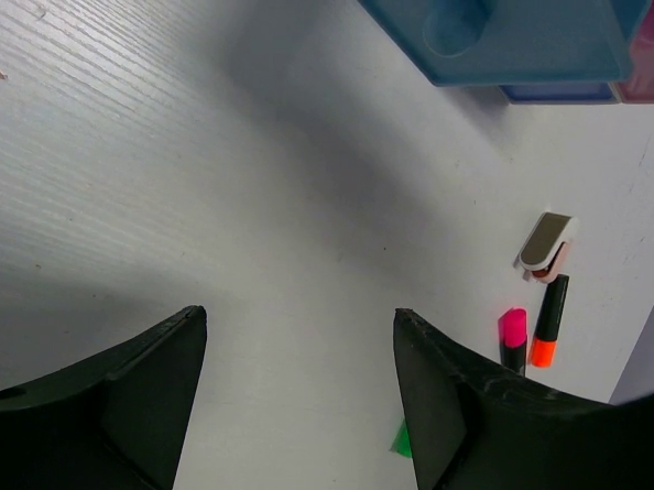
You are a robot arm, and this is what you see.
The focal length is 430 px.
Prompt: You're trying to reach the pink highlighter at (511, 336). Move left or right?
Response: right

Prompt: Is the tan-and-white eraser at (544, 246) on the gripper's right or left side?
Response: right

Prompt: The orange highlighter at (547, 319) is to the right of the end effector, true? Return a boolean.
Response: true

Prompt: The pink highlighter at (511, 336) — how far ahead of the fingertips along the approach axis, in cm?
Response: 13.9 centimeters

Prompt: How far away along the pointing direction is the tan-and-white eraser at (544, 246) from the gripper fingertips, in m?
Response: 0.191 meters

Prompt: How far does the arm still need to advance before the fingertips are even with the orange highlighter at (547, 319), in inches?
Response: 6.8 inches

